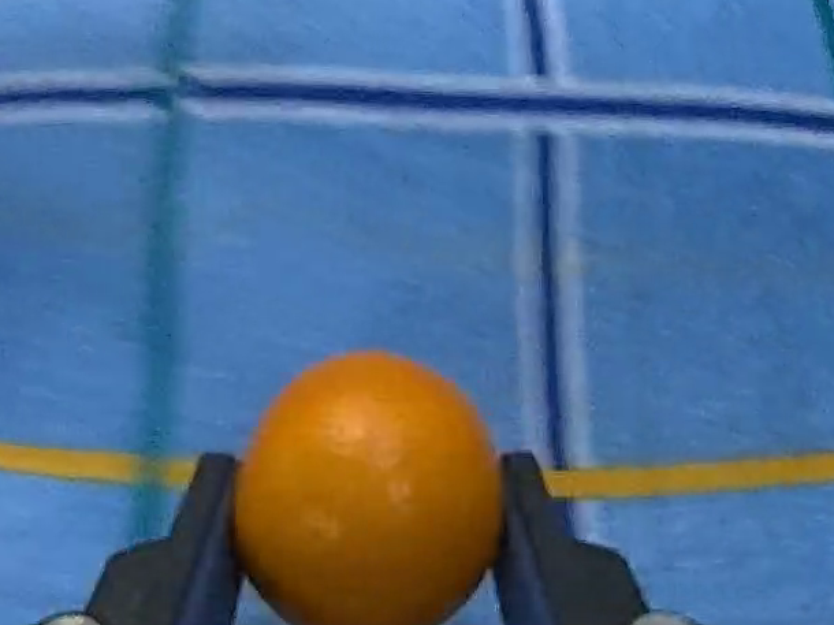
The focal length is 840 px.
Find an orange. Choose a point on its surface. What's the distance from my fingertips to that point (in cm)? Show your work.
Where the fingertips would meet: pixel (364, 486), depth ≈ 13.1 cm
Orange: pixel (367, 516), depth ≈ 9.5 cm
Forward = object depth − fingertip depth = 9.5 − 13.1 = -3.6 cm
Right of the fingertips ≈ 0.0 cm
Down from the fingertips ≈ -0.6 cm
Total distance = √(forward² + right² + down²) = √((-3.6)² + 0.0² + (-0.6)²) = 3.6 cm
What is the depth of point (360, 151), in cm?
16.6
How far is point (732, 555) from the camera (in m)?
0.141
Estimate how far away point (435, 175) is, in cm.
16.5
